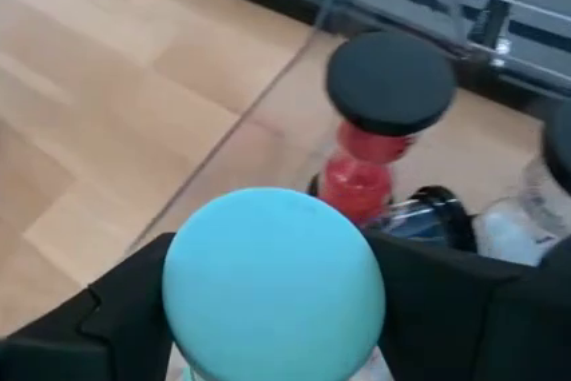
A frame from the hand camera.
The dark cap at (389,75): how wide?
Looks like 4.5 centimetres.
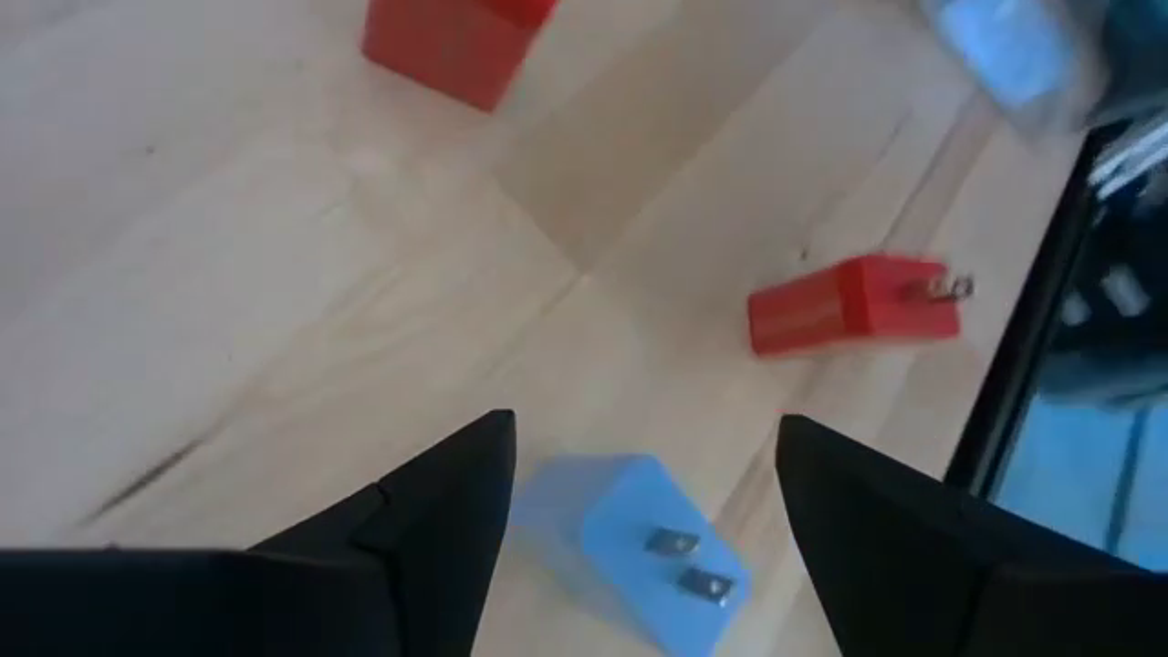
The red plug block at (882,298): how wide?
Looks like 2.6 centimetres.
